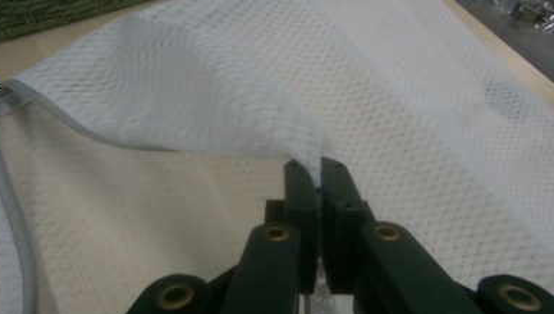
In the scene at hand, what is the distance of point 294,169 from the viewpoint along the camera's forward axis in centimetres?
10.3

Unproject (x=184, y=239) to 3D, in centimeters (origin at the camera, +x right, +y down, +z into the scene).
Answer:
(-5.1, 4.6, 17.5)

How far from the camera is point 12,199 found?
166mm

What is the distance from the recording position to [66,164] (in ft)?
0.599

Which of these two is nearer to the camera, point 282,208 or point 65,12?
point 282,208

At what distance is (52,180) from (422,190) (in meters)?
0.221

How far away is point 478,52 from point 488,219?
0.617 feet

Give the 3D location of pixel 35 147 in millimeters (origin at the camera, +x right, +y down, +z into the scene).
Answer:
(-140, -5, 183)

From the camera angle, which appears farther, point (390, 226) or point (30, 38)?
point (30, 38)

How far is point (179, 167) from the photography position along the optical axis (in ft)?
0.640

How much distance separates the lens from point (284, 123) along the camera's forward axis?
0.122 metres

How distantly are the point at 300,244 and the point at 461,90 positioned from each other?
269mm

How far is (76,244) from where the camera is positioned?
6.45 inches

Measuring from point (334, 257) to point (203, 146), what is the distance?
8.7cm

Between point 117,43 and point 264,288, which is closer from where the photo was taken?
point 264,288

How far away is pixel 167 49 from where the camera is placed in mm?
170

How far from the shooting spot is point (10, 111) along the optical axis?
0.621 feet

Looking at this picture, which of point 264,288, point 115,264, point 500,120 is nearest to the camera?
point 264,288

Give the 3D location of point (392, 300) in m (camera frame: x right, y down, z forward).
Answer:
(0.020, 0.025, 0.055)

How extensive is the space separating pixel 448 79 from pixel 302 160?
22.9cm

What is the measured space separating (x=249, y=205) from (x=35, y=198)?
0.116m

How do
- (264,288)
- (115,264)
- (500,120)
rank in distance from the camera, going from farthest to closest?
(500,120), (115,264), (264,288)

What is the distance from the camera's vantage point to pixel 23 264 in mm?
155
